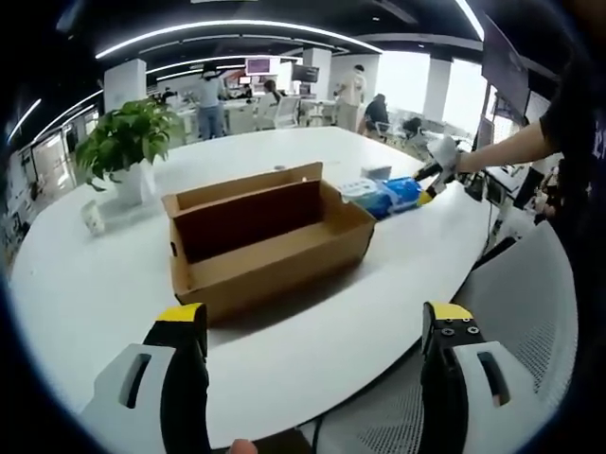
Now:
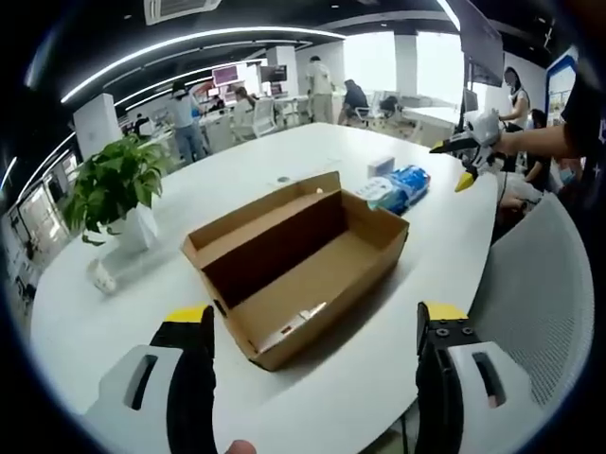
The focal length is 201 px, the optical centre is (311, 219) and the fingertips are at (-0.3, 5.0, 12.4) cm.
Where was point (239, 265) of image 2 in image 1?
[207, 223]
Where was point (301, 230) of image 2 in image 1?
[273, 207]
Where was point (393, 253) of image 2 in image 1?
[353, 246]
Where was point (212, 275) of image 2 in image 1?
[180, 225]
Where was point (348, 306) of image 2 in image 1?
[299, 282]
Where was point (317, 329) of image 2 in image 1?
[257, 293]
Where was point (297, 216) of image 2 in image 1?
[271, 193]
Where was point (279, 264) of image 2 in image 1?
[247, 234]
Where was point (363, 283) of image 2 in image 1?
[309, 262]
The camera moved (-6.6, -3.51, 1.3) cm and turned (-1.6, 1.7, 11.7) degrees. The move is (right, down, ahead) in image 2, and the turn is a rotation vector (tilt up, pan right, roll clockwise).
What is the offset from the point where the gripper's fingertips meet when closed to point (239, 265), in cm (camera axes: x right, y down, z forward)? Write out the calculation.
In image 1: (207, 223)
Lens distortion: too large to triangulate
Depth by eye ~ 29.0 cm
Right of the camera ~ -11.2 cm
Down from the camera ~ 7.1 cm
Offset = (right, down, depth) - fingertips = (-11.2, 7.1, 29.0) - (-0.3, 5.0, 12.4) = (-10.9, 2.1, 16.6) cm
Would closing now pinch that exact spot? no
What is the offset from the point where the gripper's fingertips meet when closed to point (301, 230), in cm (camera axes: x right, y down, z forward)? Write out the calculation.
In image 1: (273, 207)
Lens distortion: small
Without the rotation = (273, 207) rotated by (1.6, -1.7, -11.7) degrees = (265, 210)
Disparity in x = 265 - 301 = -36 px
Pixels from centre = 265 - 311 = -46 px
Depth = (focal length * move right - pixels from centre * move ahead) / disparity = (201 * (-6.6) - (-46) * 1.3) / (-36) = (-1326.6 - (-59.8)) / (-36) = -1266.8 / (-36) = 35.2 cm
Right of the camera = (x - centre x) * depth / focal length = (301 - 311) * 35.2 / 201 = -1.8 cm
Down from the camera = (y - centre y) * depth / focal length = (230 - 219) * 35.2 / 201 = 1.9 cm
Offset = (right, down, depth) - fingertips = (-1.8, 1.9, 35.2) - (-0.3, 5.0, 12.4) = (-1.5, -3.1, 22.8) cm
Would closing now pinch that exact spot? no
